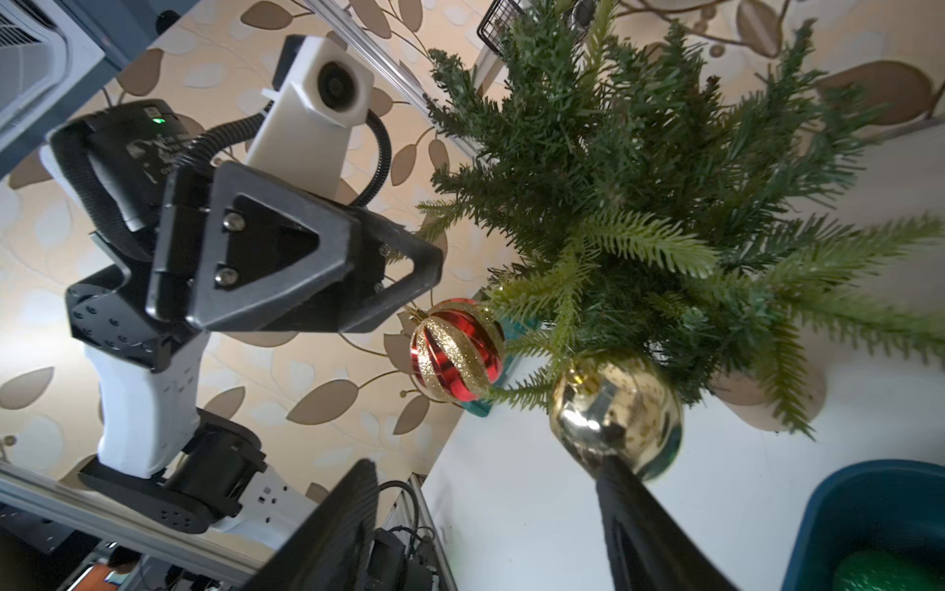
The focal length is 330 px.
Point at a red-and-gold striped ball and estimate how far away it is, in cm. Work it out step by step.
Location: (456, 349)
Endpoints: (411, 338), (504, 363)
Apparent span = sqrt((504 - 411)^2 + (363 - 338)^2) = 96 px
Actual span: about 7.1 cm
Depth = focal length * actual span / apparent span = 330 * 7.1 / 96 = 24.4 cm
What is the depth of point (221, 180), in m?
0.152
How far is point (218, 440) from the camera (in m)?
0.370
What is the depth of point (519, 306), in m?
0.173
